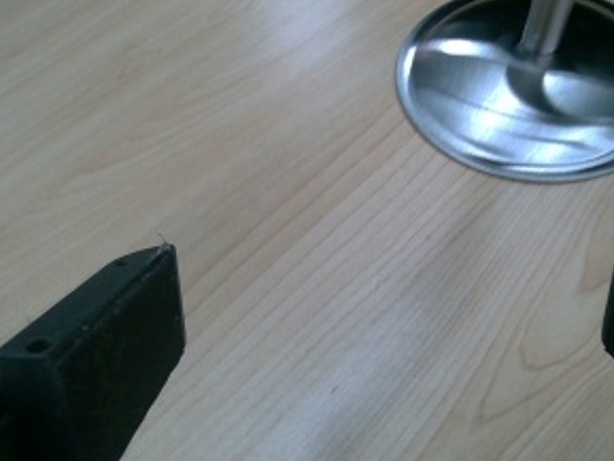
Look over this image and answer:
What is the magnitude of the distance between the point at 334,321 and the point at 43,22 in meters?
0.310

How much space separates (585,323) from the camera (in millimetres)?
180

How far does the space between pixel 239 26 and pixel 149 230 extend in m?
0.153

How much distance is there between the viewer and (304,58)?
0.283 m

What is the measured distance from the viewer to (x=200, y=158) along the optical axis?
259mm

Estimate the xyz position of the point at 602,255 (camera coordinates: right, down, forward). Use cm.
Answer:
(13.0, 1.1, 19.2)

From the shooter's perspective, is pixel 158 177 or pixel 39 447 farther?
pixel 158 177

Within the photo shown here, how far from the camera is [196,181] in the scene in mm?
251

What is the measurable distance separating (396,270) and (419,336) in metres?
0.032

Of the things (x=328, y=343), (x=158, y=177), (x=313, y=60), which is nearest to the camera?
(x=328, y=343)

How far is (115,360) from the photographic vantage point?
74 millimetres

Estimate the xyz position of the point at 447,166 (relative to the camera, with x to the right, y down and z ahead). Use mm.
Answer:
(71, -32, 228)

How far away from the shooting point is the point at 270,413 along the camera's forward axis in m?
0.187

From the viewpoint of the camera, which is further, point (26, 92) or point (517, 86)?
point (26, 92)

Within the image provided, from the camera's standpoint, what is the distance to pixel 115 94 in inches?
11.62

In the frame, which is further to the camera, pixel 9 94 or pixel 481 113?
pixel 9 94

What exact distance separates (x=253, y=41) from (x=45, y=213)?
15.9 centimetres

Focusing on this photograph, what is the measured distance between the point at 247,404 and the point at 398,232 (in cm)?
10.1

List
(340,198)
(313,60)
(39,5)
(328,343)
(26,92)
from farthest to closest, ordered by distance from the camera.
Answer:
(39,5), (26,92), (313,60), (340,198), (328,343)

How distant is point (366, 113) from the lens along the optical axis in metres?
0.254

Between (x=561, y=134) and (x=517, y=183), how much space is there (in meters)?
0.036

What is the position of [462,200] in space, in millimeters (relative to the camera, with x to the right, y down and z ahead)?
(75, -14, 218)

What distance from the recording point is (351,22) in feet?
0.956
